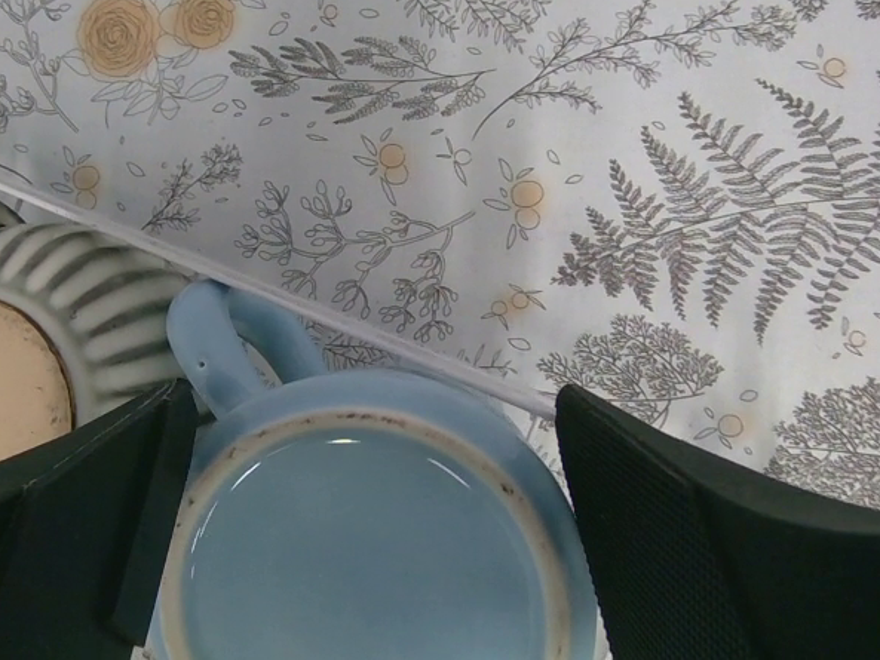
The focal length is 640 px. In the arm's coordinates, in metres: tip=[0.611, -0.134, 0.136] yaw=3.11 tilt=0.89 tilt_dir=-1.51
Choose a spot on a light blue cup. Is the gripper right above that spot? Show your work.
Light blue cup: at (376, 540)
Where the gripper would land: (372, 391)
Error right in the image ≈ 0.003 m
Error up in the image ≈ -0.030 m
Image right, in the arm's axes = (cos(yaw), sin(yaw)) = (cos(3.11), sin(3.11)) = (-1.000, 0.032)
Image up, in the arm's axes = (-sin(yaw), cos(yaw)) = (-0.032, -1.000)
Move = error right × image right + error up × image up = 0.003 × (-1.000, 0.032) + (-0.030) × (-0.032, -1.000) = (-0.002, 0.030) m
Goal = tip + move = (0.611, -0.134) + (-0.002, 0.030) = (0.609, -0.104) m
Distance to move = √((-0.002)² + 0.030²) = 0.030 m
Lined up (within 0.02 m)? 0.030 ≥ 0.02, so no
